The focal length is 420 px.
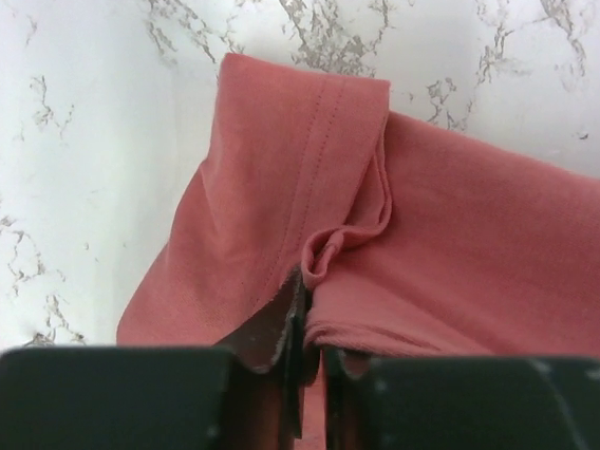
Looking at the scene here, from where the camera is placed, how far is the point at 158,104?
0.560 ft

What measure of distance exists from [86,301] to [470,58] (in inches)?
7.72

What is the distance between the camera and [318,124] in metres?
0.151

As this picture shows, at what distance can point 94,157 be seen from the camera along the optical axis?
173 mm

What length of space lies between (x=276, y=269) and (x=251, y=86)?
0.069 meters

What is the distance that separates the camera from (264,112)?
0.494 feet

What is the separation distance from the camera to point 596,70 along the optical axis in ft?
0.573

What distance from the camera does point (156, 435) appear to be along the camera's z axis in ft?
0.099

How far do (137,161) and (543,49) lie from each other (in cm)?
17.9

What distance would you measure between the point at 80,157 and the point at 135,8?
6.4 cm

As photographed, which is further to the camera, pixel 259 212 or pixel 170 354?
pixel 259 212

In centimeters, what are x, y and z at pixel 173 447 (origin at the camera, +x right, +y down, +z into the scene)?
(-0.9, 1.6, 3.0)

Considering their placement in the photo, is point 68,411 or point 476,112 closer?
point 68,411

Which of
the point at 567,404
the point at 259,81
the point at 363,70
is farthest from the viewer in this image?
the point at 363,70

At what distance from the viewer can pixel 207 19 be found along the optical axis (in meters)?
0.166

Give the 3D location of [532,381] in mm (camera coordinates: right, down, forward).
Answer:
(18, 12, 31)

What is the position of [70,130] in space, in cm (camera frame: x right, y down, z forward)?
(-9.4, -3.9, 17.1)

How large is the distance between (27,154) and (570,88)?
0.763 feet

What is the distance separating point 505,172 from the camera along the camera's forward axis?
160 mm

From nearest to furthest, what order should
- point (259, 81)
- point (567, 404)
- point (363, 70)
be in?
point (567, 404), point (259, 81), point (363, 70)

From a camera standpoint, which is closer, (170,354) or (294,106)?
(170,354)

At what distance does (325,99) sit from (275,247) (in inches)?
2.30

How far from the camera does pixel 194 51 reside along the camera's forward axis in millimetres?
168
